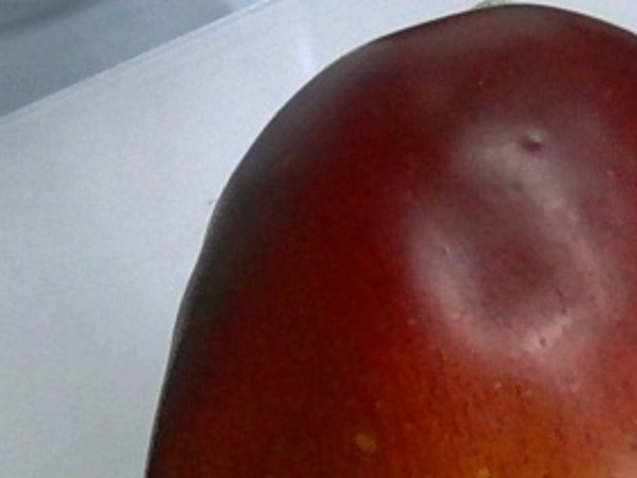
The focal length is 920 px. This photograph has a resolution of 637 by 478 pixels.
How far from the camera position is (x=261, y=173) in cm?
8.4

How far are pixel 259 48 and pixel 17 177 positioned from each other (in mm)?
80

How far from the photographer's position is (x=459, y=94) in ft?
0.25

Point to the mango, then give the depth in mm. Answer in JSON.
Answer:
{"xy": [561, 451], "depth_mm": 58}

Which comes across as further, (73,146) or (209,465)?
(73,146)

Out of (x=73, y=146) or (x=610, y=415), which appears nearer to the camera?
(x=610, y=415)

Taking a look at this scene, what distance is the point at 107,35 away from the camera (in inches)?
13.17

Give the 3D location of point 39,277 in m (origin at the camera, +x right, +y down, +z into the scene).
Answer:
(-0.069, 0.010, 0.239)

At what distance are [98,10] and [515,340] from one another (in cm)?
30.5

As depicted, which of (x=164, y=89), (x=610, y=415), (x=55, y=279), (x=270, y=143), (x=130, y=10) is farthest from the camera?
(x=130, y=10)

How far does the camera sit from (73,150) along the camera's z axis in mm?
266

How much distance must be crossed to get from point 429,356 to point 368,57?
3.4 cm

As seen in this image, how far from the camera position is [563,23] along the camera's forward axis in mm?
84

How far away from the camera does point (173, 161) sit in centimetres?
26.1

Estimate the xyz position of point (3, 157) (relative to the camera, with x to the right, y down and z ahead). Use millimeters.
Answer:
(-85, -21, 266)

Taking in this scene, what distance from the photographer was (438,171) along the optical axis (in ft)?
0.23

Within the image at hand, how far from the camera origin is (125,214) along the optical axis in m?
0.25

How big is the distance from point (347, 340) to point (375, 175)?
0.043ft
